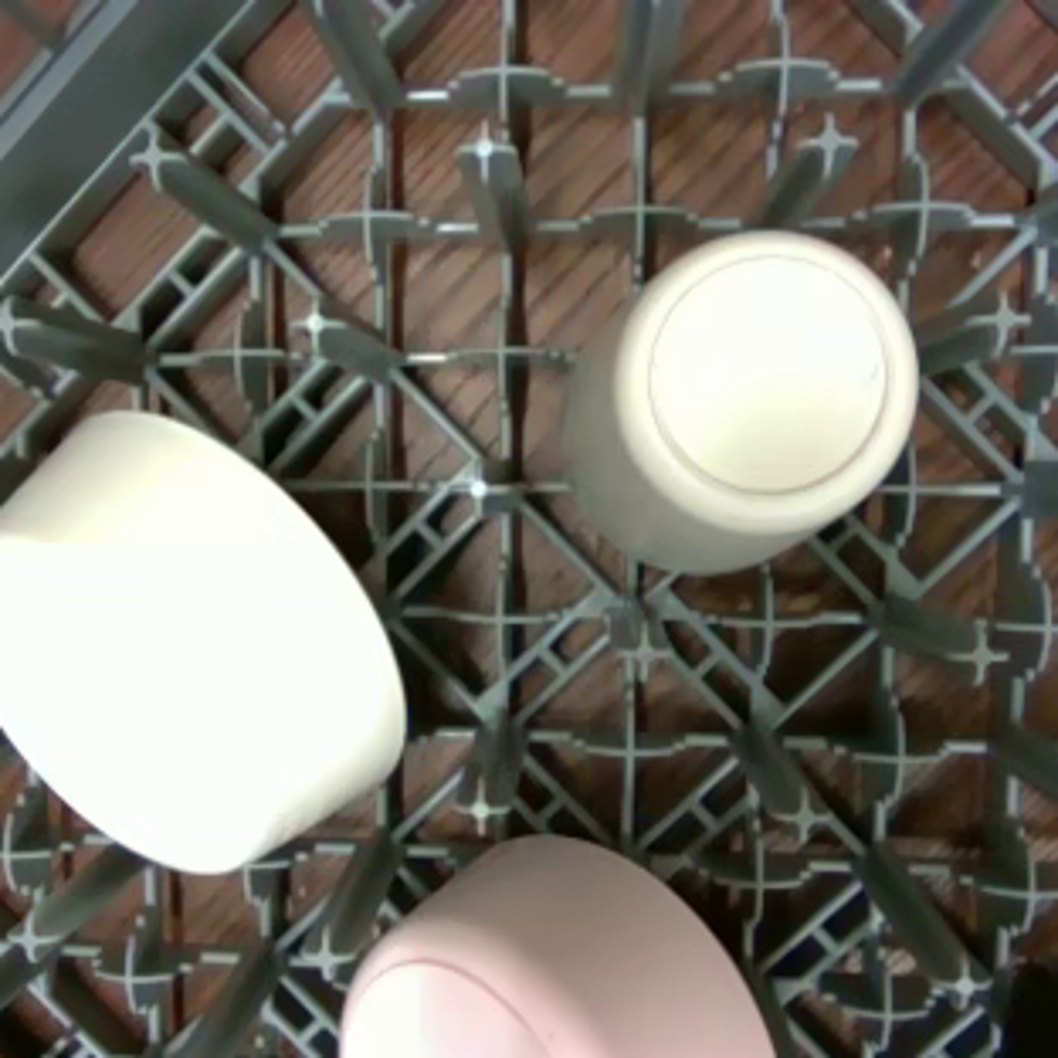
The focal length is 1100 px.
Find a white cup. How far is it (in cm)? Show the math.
Location: (178, 649)
Opposite edges: (18, 491), (335, 808)
Size in pixels = √((335 - 18)² + (808 - 491)²) = 448 px
Real size ≈ 10.2 cm
Depth = focal length · real size / size in pixels = 1100 · 10.2 / 448 = 25.0 cm
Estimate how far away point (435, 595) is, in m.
0.344
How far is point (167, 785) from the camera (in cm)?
25.0
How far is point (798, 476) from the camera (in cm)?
21.2
